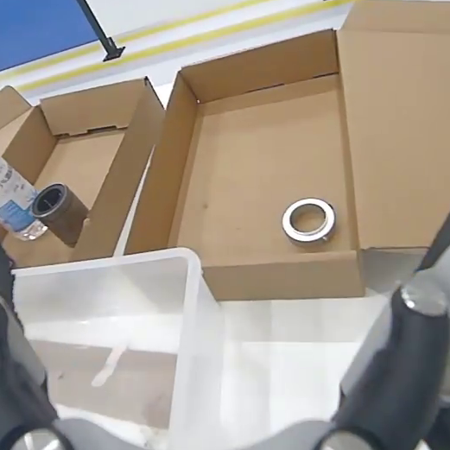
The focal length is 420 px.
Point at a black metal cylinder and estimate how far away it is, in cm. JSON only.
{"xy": [58, 207], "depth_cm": 47.1}
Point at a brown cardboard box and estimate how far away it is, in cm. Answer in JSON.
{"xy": [446, 99], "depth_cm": 39.8}
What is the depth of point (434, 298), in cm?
7.9
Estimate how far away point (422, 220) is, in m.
0.312
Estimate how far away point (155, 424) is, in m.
0.345
